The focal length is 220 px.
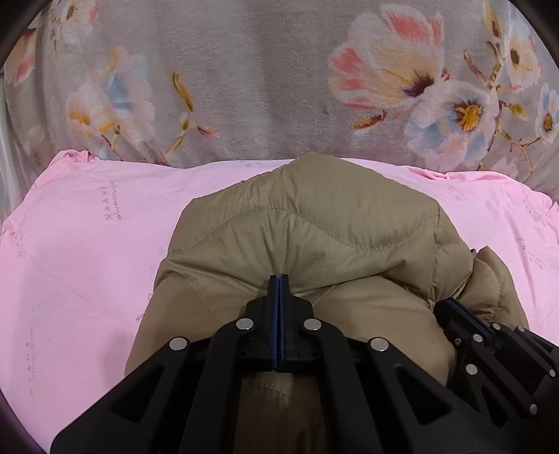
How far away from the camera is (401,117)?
0.263 metres

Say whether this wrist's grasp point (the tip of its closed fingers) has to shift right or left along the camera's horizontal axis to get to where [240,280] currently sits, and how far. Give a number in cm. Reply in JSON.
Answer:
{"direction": "left", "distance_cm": 2.2}

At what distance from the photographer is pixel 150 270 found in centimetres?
19.4

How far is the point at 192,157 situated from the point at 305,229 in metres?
0.305

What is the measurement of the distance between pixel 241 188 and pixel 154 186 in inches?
8.81

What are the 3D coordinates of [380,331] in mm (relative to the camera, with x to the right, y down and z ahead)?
(46, 48, 82)

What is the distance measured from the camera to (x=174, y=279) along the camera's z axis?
0.117 metres

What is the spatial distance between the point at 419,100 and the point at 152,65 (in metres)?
0.403

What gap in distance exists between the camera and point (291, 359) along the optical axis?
0.206 ft

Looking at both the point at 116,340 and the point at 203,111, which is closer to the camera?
the point at 116,340

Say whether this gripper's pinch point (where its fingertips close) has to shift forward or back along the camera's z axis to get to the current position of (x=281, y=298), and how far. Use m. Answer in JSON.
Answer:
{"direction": "back", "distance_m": 0.035}

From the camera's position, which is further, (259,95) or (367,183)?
(259,95)

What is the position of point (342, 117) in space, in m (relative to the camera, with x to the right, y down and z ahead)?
(0.093, -0.161, 0.279)

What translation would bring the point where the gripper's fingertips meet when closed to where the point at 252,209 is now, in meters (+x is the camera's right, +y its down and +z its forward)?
(-0.017, -0.045, 0.002)

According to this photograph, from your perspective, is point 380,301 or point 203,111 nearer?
point 380,301

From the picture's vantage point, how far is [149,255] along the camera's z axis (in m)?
0.207

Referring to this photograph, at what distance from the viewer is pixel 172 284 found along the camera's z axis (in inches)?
4.45

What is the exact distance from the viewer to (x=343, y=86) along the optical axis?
0.240m

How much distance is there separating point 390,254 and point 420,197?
0.048m

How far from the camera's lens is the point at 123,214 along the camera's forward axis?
0.778ft

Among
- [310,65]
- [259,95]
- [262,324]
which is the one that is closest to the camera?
[262,324]

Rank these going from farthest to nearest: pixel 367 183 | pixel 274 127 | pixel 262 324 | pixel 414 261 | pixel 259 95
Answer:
pixel 274 127 → pixel 259 95 → pixel 367 183 → pixel 414 261 → pixel 262 324

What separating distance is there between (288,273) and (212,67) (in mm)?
281

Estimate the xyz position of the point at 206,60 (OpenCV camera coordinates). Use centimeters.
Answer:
(-9.9, -22.5, 21.3)

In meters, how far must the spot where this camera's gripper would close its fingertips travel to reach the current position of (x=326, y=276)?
0.033

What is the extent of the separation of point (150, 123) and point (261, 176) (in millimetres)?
288

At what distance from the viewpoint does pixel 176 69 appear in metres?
0.220
